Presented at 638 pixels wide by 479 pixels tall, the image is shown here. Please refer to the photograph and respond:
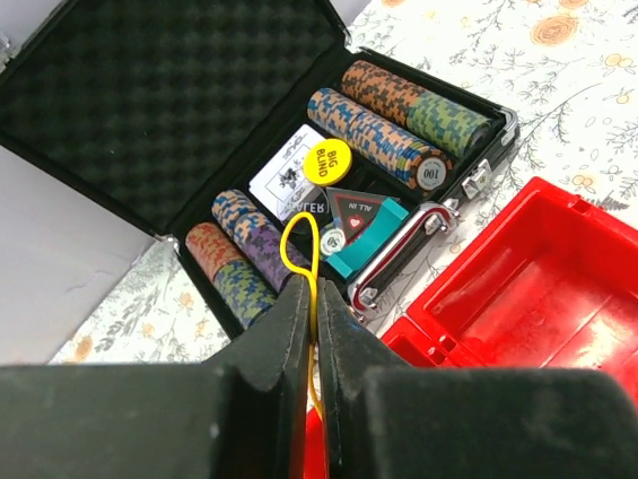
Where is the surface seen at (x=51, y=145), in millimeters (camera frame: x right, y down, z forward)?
(-232, -82, 379)

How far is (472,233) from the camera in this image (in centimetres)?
36.1

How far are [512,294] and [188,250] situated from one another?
31.2cm

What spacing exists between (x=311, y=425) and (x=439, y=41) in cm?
45.4

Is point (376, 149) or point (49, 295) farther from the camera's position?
point (49, 295)

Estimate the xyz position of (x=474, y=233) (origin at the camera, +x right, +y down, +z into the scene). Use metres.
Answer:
(0.127, -0.005, 0.360)

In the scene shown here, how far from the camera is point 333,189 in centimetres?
41.4

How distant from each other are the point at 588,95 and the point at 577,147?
0.051 meters

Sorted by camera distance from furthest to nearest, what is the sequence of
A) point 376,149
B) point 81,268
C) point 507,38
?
point 81,268, point 507,38, point 376,149

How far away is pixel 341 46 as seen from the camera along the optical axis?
0.468 metres

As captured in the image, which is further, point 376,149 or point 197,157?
point 197,157

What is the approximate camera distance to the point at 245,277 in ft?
1.318

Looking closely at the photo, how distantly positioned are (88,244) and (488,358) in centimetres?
43.4

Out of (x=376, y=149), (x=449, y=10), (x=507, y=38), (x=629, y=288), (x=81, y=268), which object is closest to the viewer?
(x=629, y=288)

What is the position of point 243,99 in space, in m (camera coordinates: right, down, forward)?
(-0.078, -0.144, 0.454)

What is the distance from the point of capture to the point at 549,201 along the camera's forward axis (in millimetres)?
267

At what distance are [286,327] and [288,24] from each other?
1.363ft

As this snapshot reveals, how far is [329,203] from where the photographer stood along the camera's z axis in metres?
0.423

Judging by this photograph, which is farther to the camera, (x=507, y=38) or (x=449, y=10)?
(x=449, y=10)

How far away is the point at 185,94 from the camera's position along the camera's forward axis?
1.385 ft

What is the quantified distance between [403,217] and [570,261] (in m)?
0.124

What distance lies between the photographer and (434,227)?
350mm

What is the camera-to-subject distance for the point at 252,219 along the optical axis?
0.425m
